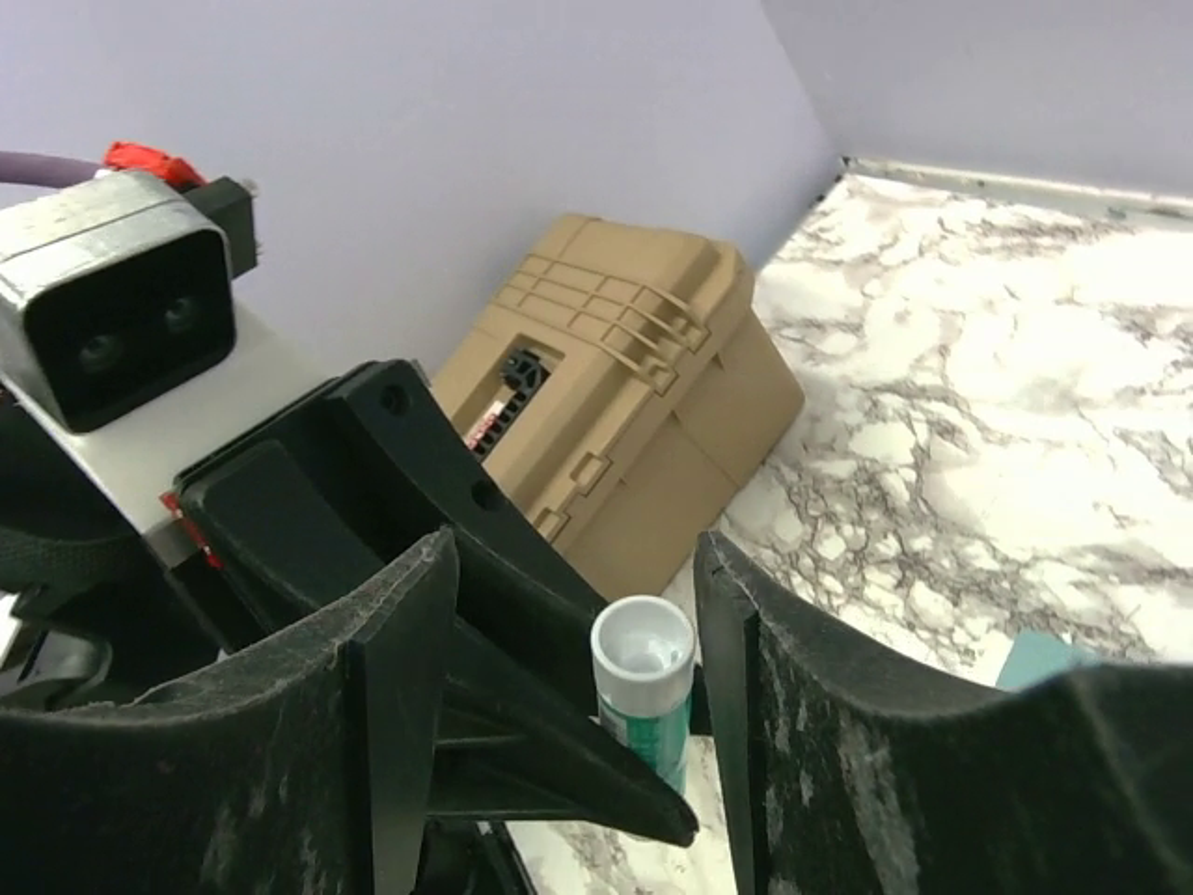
[request] For the glue stick at (644, 638) and the tan tool case at (619, 390), whose distance to the camera is larger?
(A) the tan tool case
(B) the glue stick
[reply] A
[request] how far between the glue stick at (644, 638) and the tan tool case at (619, 390)
(A) 395 millimeters
(B) 201 millimeters
(C) 103 millimeters
[reply] A
[request] Edge to edge, how wide is the glue stick at (644, 638)?
[reply] 18 millimeters
